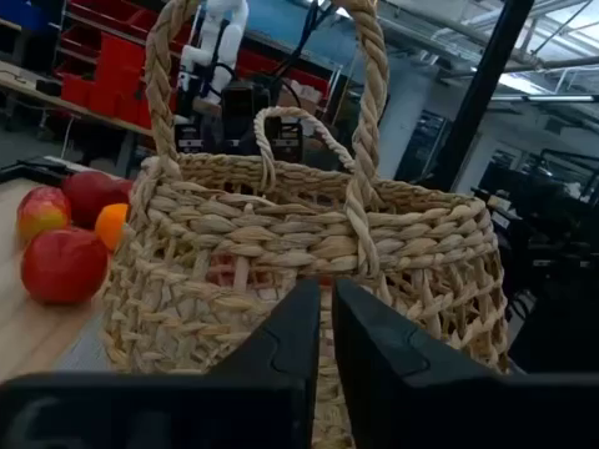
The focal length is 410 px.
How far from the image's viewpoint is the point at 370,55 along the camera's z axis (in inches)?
6.59

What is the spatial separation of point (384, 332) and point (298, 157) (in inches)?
20.26

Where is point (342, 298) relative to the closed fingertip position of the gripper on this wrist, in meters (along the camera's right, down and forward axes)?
(0.001, -0.003, -0.018)

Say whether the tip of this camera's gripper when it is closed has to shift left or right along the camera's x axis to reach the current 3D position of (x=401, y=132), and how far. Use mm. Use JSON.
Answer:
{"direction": "right", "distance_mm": 1258}

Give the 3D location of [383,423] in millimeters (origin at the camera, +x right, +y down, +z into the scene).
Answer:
(14, 33, 67)

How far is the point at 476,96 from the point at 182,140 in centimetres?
57.2

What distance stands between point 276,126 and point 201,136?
0.107 metres

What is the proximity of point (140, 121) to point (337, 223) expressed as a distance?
2219 mm

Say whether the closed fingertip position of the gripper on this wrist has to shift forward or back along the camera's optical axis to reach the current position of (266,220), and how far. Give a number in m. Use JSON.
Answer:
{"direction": "forward", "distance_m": 0.070}

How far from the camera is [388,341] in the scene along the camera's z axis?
0.228 feet

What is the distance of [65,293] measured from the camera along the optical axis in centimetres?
37.5

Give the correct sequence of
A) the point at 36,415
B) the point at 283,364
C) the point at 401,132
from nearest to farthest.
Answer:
1. the point at 36,415
2. the point at 283,364
3. the point at 401,132

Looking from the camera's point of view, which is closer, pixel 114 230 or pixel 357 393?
pixel 357 393

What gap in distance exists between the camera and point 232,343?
0.174 meters

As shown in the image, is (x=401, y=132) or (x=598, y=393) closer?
(x=598, y=393)

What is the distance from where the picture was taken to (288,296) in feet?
0.300

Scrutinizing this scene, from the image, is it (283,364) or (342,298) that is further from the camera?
(342,298)

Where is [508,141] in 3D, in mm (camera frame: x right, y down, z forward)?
(2574, -1022, 4994)

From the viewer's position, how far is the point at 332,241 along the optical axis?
6.26 inches

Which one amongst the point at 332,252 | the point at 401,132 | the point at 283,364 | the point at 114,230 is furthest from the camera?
the point at 401,132

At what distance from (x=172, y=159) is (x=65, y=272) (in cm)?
24.3

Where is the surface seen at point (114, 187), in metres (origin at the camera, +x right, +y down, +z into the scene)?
(-0.269, -0.053, 0.580)

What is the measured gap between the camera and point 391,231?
163mm

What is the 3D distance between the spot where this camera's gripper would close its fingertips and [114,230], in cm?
45.7

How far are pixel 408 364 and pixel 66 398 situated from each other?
47mm

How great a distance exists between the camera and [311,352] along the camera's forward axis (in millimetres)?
65

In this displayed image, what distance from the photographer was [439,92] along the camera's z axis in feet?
16.342
